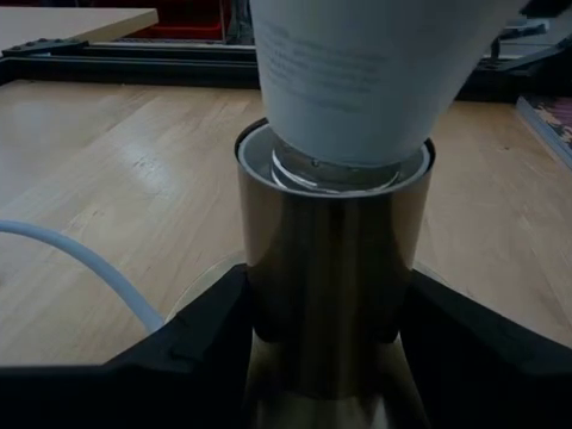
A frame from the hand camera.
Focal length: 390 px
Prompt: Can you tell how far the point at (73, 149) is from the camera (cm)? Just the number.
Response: 25.6

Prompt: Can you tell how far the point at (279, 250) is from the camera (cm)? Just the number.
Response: 7.8

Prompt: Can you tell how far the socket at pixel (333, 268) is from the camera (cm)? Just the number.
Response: 7.6

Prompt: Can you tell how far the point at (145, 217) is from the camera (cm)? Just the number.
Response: 19.1

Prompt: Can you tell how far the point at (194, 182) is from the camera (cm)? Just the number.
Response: 21.8

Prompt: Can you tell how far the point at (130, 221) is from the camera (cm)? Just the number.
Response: 18.9

